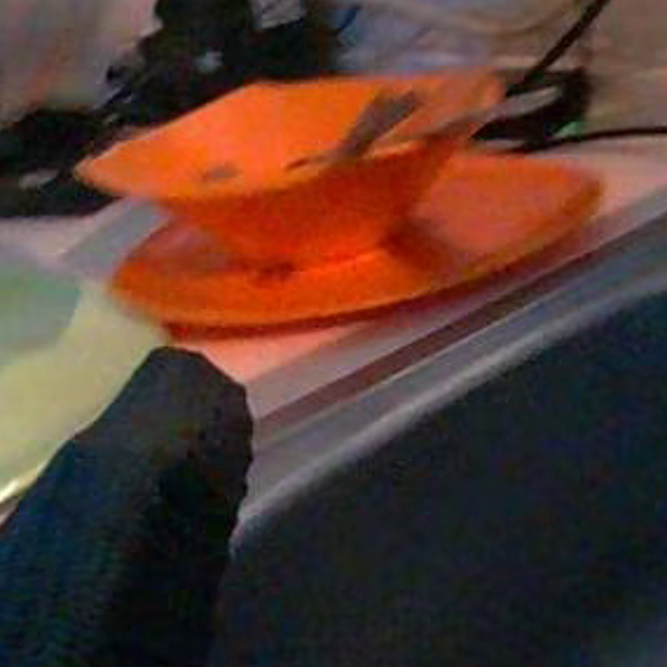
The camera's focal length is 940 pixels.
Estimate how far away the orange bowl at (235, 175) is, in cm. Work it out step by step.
Real size: about 15.6 cm
Edges: (97, 185), (443, 162)
Size in the image = sqrt((443 - 97)^2 + (185 - 162)^2) = 347 px
Depth = focal length * real size / size in the image = 940 * 15.6 / 347 = 42.3 cm
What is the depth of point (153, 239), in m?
0.479
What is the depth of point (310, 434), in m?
0.309
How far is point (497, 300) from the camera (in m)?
0.381
